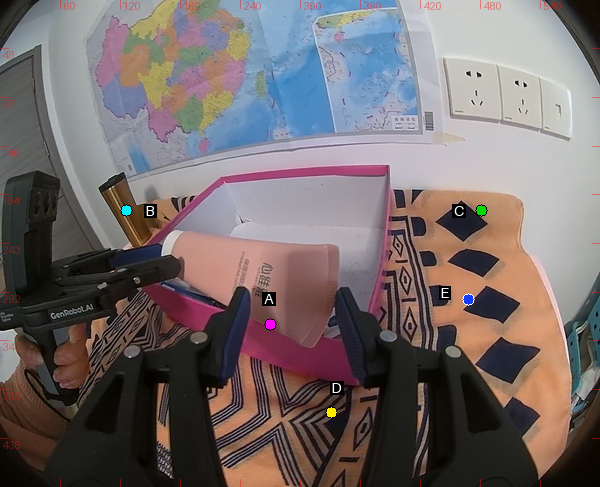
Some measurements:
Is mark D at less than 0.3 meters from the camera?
Yes

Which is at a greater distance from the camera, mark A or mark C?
Mark C

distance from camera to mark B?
Approximately 0.476 meters

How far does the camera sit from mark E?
Approximately 0.204 meters

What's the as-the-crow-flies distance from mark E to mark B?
Approximately 0.697 meters

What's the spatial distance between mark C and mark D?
Approximately 0.327 meters

